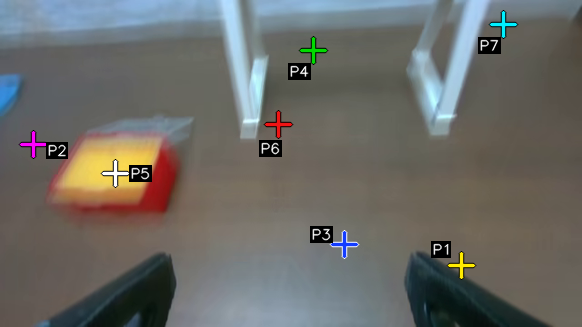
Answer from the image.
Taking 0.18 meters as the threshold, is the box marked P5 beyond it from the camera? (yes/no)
yes
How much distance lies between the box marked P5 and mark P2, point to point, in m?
I'd say 0.242 meters.
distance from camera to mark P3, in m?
Mark P3 sits about 0.337 meters away.
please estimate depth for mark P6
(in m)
0.456 meters from the camera.
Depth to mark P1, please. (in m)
The camera is 0.313 meters from mark P1.
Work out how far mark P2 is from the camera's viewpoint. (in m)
Maybe 0.473 meters.
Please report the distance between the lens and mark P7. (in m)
It's about 0.555 meters away.
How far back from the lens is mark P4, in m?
0.559 meters, roughly.
